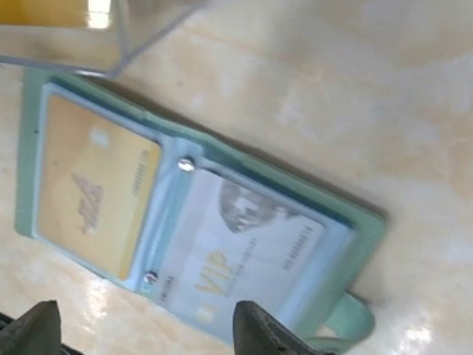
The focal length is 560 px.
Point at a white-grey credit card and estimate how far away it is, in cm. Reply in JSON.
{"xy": [246, 238], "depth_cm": 22.7}
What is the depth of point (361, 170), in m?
0.20
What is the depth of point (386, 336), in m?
0.24
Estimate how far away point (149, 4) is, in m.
0.17
